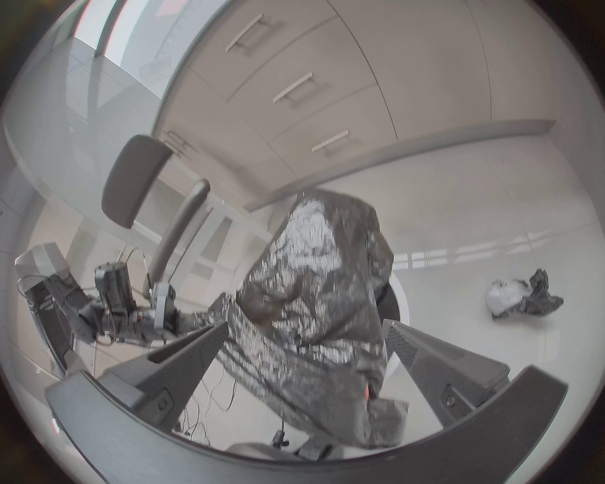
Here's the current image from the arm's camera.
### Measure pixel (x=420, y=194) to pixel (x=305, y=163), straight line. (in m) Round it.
About 0.46 m.

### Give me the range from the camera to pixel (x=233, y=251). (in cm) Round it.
104 cm.

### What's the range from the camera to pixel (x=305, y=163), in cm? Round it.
66 cm, roughly.

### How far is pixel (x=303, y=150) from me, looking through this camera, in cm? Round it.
Somewhere near 60 cm.

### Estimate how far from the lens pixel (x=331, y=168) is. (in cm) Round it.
Around 68 cm.

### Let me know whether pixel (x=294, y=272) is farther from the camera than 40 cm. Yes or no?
No

